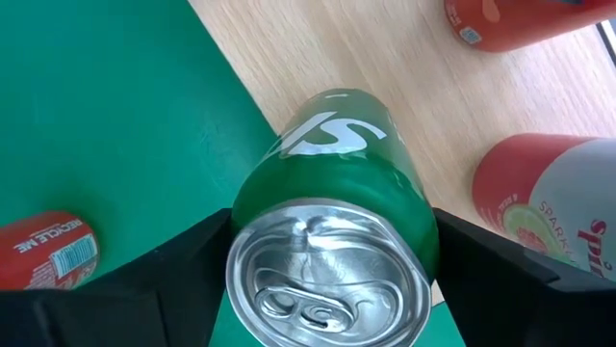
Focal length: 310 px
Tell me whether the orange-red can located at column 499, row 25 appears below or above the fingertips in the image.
Above.
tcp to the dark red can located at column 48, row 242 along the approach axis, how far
8.4 cm.
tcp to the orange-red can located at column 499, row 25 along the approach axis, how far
6.7 cm.
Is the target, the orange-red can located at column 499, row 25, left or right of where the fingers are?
Right.
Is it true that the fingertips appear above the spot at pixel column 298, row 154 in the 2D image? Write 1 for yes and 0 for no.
0.
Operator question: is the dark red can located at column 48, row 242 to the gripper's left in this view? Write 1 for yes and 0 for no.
1
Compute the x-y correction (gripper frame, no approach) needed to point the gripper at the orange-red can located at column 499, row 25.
Right 8.1 cm, then up 6.9 cm.
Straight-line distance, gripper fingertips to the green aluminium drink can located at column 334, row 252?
3.4 cm.
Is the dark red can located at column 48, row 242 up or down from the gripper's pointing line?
Down.
